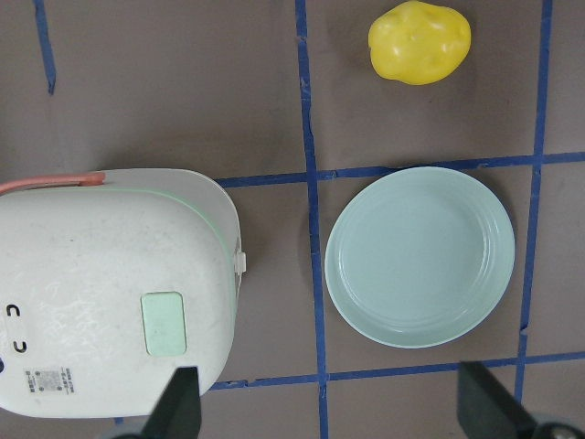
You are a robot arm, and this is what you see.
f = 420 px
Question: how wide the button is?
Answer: About 2.6 centimetres

